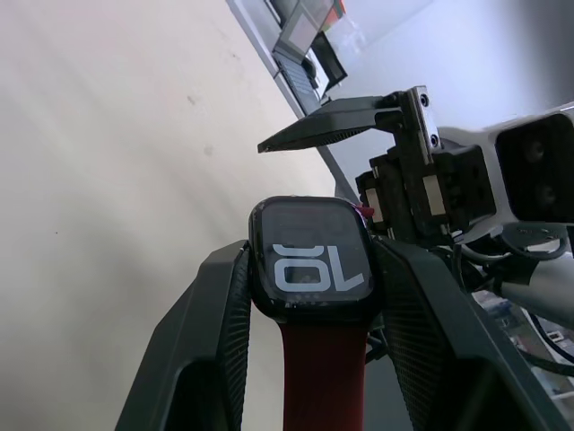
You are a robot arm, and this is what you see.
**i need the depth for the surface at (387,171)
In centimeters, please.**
17.2 centimeters

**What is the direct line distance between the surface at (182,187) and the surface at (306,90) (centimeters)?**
83.8 centimeters

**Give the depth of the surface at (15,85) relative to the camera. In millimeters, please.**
171 millimeters

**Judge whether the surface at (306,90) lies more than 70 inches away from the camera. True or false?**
false

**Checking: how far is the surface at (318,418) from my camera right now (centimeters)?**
8.4 centimeters

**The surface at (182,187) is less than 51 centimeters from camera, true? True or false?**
true

